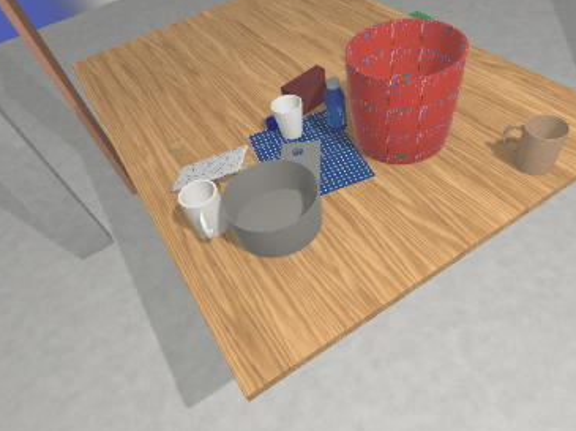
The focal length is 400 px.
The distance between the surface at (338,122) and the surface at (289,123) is 118 millimeters.
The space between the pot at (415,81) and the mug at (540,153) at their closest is 106 millimeters.
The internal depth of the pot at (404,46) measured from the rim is 202 millimeters.
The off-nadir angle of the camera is 43°.
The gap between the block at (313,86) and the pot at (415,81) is 130 millimeters.
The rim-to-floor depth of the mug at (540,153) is 85 millimeters.
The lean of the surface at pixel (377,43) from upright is 1°.
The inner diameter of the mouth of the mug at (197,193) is 68 millimeters.
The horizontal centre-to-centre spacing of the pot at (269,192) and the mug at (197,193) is 142 millimeters.
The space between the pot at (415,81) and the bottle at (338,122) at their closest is 20 millimeters.
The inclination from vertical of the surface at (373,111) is 2°.
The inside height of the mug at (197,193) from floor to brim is 94 millimeters.
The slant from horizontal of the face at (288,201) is 0°.
